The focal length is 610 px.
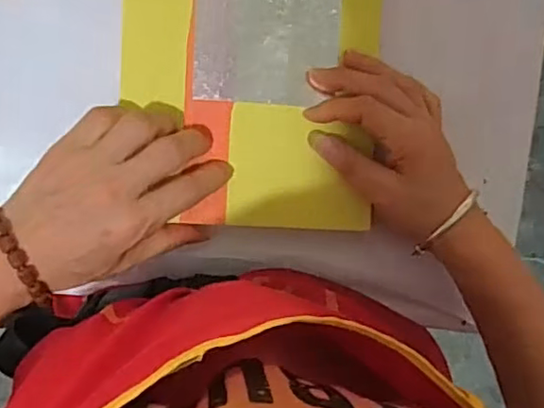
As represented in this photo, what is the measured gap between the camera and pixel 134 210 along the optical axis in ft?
1.07

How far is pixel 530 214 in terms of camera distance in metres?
1.43

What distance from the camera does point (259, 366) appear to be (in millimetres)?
205

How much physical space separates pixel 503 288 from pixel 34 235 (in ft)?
0.87

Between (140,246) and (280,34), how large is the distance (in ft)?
0.52

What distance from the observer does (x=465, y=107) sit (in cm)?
42.2

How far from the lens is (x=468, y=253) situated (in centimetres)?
35.9

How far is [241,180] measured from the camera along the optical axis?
0.38 meters

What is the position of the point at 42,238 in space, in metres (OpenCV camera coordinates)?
(-0.118, 0.018, 0.323)

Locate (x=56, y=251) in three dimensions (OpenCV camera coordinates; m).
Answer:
(-0.112, 0.025, 0.322)

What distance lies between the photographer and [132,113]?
338 millimetres

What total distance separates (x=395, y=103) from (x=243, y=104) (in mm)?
94

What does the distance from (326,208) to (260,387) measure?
0.21 meters

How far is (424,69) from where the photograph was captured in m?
0.42

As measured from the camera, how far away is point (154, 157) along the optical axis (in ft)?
1.11

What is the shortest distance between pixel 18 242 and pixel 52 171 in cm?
4.1

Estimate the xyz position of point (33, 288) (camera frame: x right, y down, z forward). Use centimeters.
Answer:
(-12.4, 4.4, 32.4)
